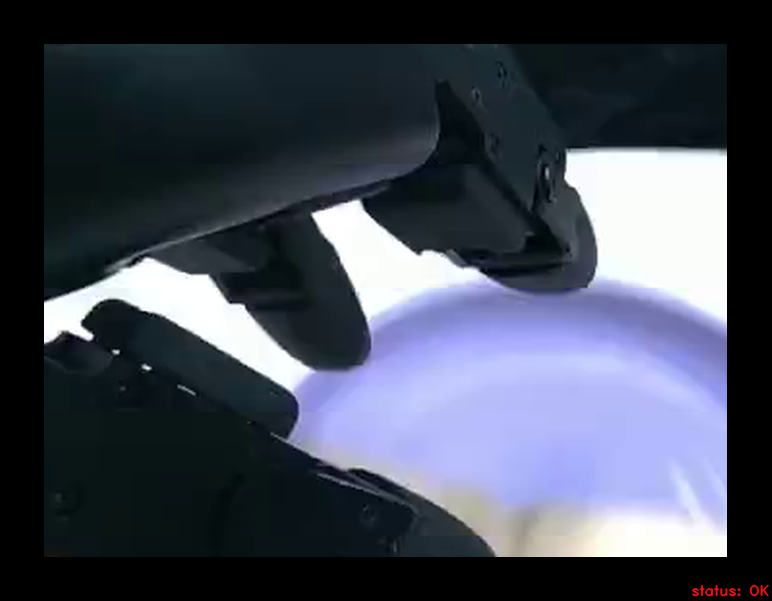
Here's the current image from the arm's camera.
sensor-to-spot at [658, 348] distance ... 296 millimeters
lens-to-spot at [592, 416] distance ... 286 millimeters
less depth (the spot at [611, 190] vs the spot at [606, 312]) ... The spot at [606, 312]
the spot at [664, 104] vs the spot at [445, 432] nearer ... The spot at [445, 432]
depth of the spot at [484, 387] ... 294 millimeters
